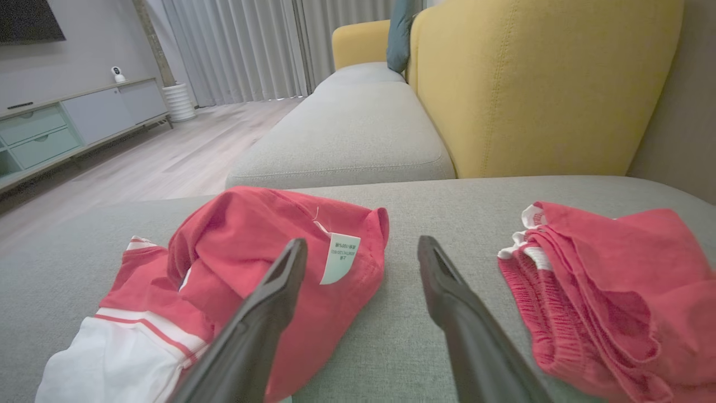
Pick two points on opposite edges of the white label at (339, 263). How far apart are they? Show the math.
Actual span ≈ 3.2 cm
Opposite edges: (337, 280), (344, 234)
Span in pixels = √((344 - 337)² + (280 - 234)²) = 47 px
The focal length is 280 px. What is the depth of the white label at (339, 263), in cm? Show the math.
Depth = focal length · actual span / span in pixels = 280 · 3.2 / 47 = 19.1 cm
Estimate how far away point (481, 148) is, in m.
0.535
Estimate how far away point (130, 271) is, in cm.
27.4
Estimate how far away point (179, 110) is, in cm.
297.8
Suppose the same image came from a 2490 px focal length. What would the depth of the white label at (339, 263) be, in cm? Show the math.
Depth = focal length · actual span / span in pixels = 2490 · 3.2 / 47 = 169.5 cm
